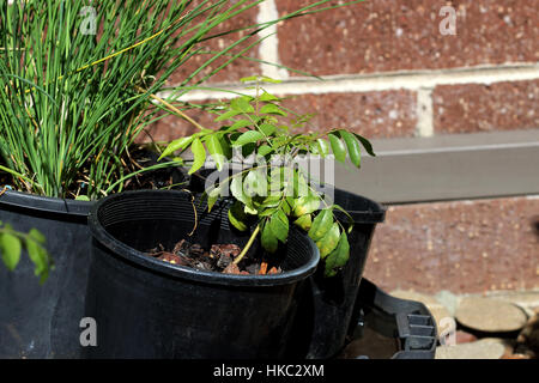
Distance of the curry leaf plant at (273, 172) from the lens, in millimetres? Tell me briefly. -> It's about 725 millimeters away.
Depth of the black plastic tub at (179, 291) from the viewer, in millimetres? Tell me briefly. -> Estimated at 660 millimeters.
